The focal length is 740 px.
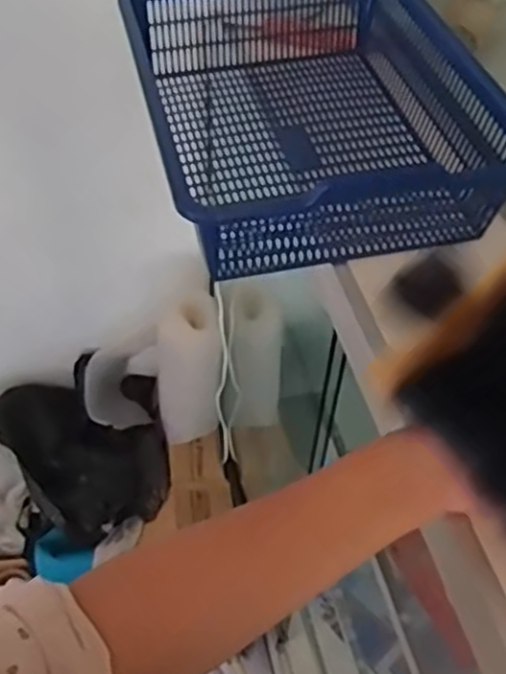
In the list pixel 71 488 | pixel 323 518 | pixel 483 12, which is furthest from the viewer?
pixel 71 488

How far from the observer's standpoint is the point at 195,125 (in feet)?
2.21

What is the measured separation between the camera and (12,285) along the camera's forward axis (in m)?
1.50

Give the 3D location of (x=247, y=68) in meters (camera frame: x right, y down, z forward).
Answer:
(-0.006, -0.272, 0.734)

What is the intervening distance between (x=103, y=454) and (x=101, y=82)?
0.68m

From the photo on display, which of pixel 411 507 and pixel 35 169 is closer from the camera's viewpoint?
pixel 411 507

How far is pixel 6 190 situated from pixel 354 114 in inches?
33.48

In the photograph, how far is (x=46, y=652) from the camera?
14.48 inches

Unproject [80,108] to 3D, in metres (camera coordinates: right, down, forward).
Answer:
(-0.317, -0.420, 1.319)

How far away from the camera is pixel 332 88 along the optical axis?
0.72 meters

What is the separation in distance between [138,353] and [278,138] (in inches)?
33.19

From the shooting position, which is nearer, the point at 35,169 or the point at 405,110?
the point at 405,110

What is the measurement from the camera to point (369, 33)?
745 millimetres

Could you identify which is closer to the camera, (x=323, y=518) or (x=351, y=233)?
(x=323, y=518)

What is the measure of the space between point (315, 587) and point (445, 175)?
28.0 cm

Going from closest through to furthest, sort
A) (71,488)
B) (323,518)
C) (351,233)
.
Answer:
(323,518), (351,233), (71,488)

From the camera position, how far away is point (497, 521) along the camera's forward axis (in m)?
0.44

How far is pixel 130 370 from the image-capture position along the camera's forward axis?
56.95 inches

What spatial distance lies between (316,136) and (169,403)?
754 mm

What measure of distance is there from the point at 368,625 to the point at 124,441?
52.0cm

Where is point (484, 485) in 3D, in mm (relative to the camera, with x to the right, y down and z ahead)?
(132, 85, 435)

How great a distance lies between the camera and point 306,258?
21.91 inches

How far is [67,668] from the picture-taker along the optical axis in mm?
369
